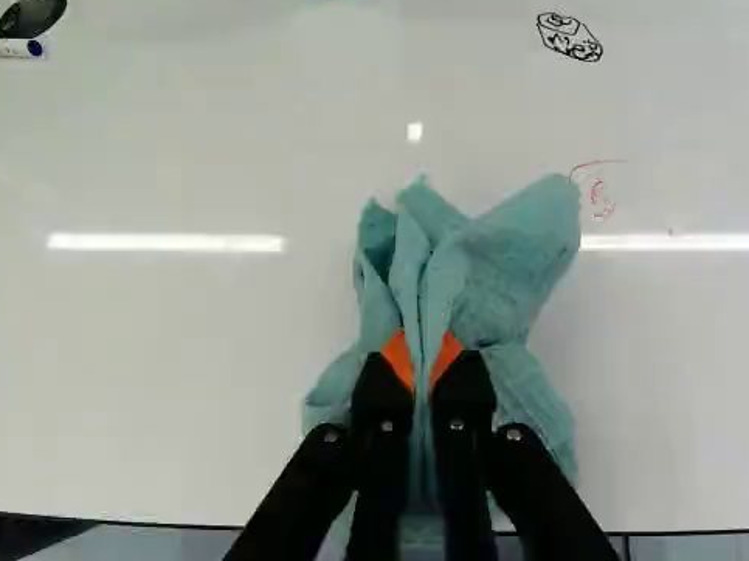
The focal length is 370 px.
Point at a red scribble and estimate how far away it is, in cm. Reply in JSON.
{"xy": [602, 202], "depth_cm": 28.9}
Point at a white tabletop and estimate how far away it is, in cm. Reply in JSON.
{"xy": [189, 374], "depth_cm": 26.1}
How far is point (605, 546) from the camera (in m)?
0.090
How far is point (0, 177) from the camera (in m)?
0.335
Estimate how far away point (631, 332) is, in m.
0.253
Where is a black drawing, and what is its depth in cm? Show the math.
Pixel: (571, 39)
Opposite edges: (537, 20), (602, 53)
Apparent span = √((602 − 537)² + (53 − 20)²) = 73 px
Actual span ≈ 7.1 cm
Distance from the camera = focal length × actual span ÷ apparent span = 370 × 7.1 ÷ 73 = 36.0 cm
